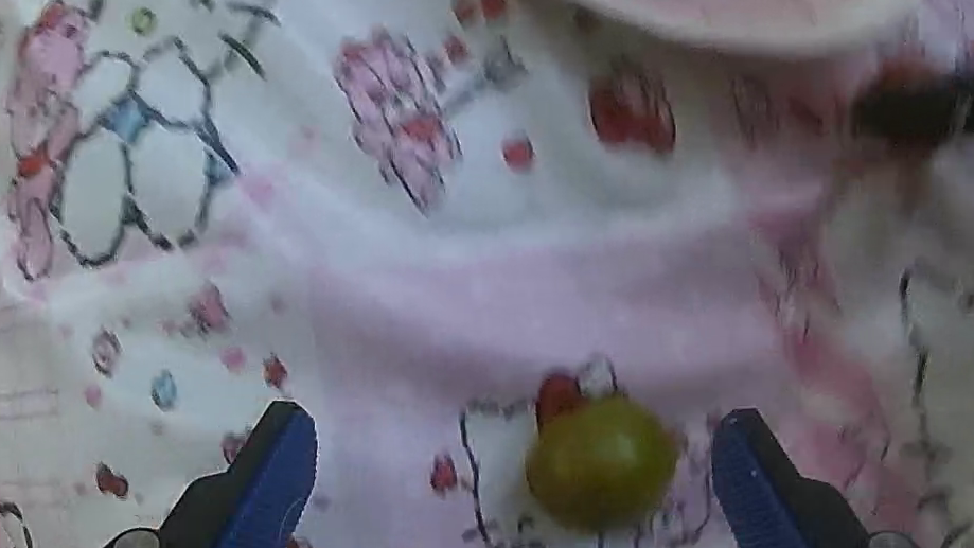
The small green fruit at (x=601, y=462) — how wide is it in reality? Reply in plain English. Maybe 3.1 centimeters.
